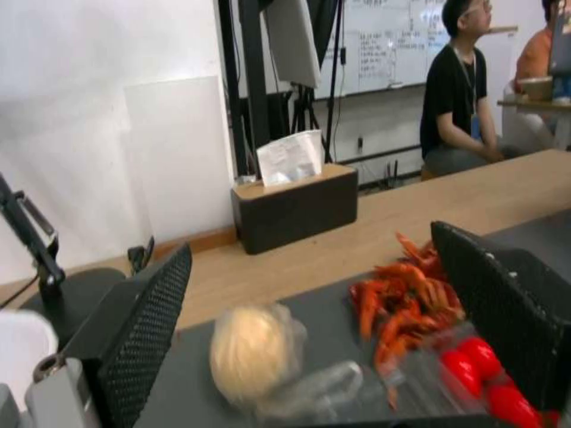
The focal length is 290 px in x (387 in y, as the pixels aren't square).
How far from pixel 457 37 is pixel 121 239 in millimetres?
1931

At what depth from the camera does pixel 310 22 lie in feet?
3.429

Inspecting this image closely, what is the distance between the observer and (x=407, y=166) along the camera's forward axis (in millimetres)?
3027

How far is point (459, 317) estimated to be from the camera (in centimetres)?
29.6

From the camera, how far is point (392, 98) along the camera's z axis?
9.145ft

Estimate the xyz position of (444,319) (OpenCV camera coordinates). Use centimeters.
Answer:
(16.7, 8.0, 29.9)

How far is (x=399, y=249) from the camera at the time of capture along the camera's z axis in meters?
0.473

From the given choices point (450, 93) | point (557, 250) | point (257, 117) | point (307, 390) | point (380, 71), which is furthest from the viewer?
point (380, 71)

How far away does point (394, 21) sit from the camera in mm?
2390

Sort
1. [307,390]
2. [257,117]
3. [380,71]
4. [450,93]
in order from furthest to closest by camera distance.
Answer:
1. [380,71]
2. [450,93]
3. [257,117]
4. [307,390]

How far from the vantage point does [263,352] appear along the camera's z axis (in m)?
0.260

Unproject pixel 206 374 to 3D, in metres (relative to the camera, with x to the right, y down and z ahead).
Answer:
(-0.085, 0.128, 0.313)

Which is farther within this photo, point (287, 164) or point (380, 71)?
point (380, 71)

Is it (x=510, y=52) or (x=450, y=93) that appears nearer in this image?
(x=450, y=93)

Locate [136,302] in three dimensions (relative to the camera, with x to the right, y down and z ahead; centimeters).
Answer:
(-4.4, 1.9, 8.6)

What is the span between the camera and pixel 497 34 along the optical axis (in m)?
2.652

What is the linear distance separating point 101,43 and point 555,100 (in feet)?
5.710

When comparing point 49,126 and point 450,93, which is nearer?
point 49,126

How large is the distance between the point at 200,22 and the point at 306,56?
2.246 ft

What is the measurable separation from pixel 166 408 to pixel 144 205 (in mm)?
327

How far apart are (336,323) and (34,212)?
0.407m

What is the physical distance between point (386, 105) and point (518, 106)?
1.430 meters

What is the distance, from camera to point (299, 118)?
1971 millimetres
